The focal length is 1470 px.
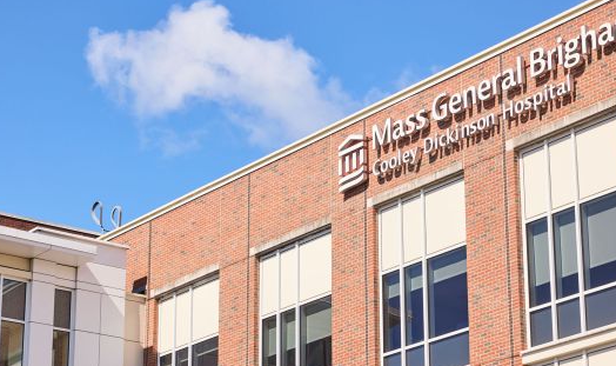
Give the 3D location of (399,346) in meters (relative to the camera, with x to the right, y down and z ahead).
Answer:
(2.06, 3.70, 33.35)

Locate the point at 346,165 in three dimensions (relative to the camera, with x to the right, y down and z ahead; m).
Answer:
(0.92, -0.43, 35.61)

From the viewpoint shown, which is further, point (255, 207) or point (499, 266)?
point (255, 207)

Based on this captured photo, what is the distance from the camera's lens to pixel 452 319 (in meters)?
32.3

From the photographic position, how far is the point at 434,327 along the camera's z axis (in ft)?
107

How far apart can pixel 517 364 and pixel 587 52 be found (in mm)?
6576

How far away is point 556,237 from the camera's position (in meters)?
30.4

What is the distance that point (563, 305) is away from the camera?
29.9 metres

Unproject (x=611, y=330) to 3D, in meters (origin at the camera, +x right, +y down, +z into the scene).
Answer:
(5.89, 2.85, 28.60)

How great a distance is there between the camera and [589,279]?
96.9 ft

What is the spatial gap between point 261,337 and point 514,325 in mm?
8754

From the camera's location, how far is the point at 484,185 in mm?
32052

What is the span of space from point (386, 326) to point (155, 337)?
9.22 meters

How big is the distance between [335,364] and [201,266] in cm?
637

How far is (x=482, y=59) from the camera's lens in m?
32.7

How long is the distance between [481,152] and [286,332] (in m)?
7.54

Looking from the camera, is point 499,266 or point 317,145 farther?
point 317,145

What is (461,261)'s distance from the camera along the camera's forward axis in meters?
32.4

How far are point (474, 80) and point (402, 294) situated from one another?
16.8ft

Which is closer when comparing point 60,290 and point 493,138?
point 493,138

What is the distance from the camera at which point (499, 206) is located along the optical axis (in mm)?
31587
